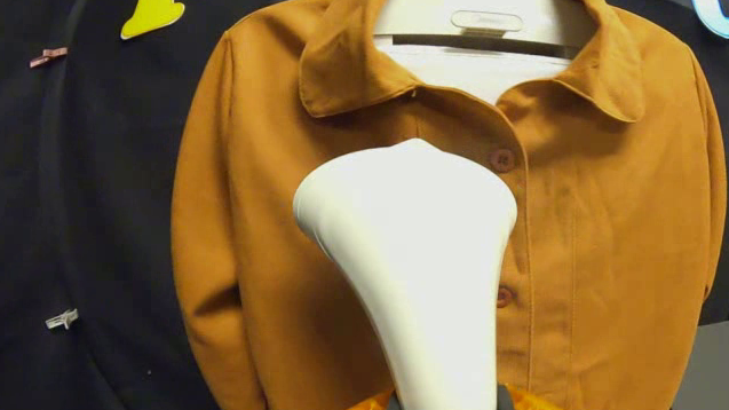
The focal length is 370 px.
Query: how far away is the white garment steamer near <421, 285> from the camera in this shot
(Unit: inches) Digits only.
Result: 4.7
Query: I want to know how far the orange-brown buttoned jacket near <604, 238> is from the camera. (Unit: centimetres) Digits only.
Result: 21.1
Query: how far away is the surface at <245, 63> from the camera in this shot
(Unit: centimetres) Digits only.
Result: 23.3
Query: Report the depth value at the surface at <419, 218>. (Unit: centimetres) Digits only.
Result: 12.9
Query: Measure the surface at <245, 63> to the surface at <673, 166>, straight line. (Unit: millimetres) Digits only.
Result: 313
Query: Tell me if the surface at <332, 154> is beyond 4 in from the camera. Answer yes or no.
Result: yes
